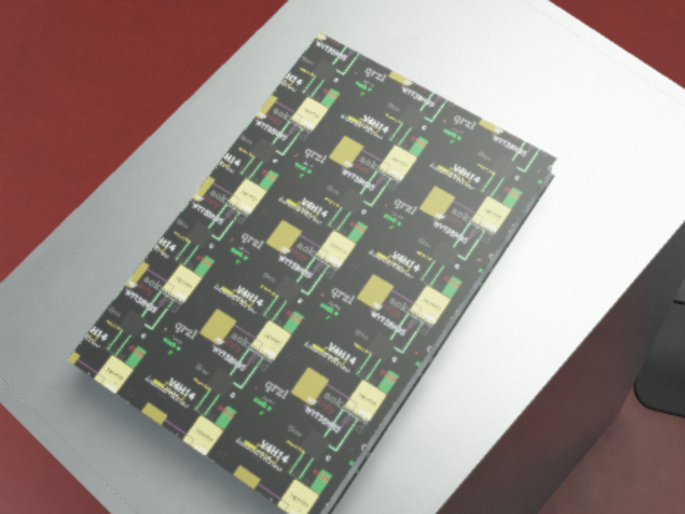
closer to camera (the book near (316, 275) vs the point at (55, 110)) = book near (316, 275)
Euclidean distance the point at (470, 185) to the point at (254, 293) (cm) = 12.5
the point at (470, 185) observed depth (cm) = 53.9
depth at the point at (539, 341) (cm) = 52.5
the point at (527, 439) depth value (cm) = 60.9
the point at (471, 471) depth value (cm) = 50.9
